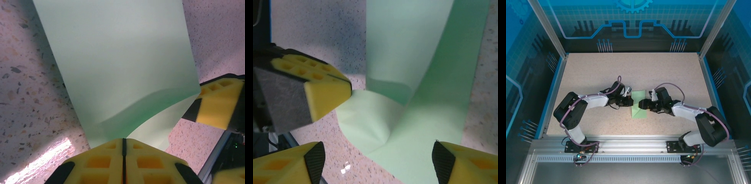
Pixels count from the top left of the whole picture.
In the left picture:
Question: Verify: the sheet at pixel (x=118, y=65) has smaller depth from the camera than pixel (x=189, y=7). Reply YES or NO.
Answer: YES.

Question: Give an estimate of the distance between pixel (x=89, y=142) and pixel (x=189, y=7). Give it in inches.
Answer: Roughly 8 inches.

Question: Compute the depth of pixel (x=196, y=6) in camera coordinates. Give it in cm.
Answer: Roughly 21 centimeters.

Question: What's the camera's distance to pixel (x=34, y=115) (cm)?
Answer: Roughly 9 centimeters.

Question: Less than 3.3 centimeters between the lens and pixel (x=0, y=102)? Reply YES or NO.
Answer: NO.

